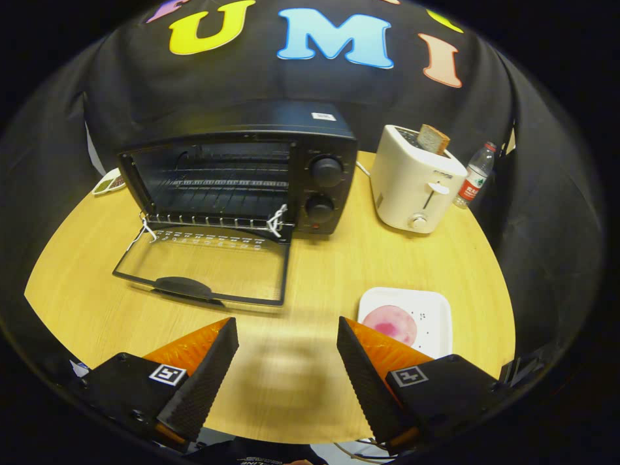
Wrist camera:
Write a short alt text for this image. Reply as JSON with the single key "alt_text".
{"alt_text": "Wide-angle view past two gripper fingers of a wooden table with an open black toaster oven, a white toaster, a white dish and a bottle."}
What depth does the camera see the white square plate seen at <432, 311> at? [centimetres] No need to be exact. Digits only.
25
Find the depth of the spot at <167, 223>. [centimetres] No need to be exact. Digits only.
30
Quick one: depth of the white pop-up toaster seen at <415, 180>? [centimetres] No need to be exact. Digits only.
29
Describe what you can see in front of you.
Your two gripper fingers, with orange inner parts and black-and-white markers, reach over a light wooden table. On it are some kitchen appliances, a white square dish with something pink and round on it, and a plastic bottle near the edge. A black cloth with colourful letters hangs behind the table.
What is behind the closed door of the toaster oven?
The door is actually open, showing wire racks inside.
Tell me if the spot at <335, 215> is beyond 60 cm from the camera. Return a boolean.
false
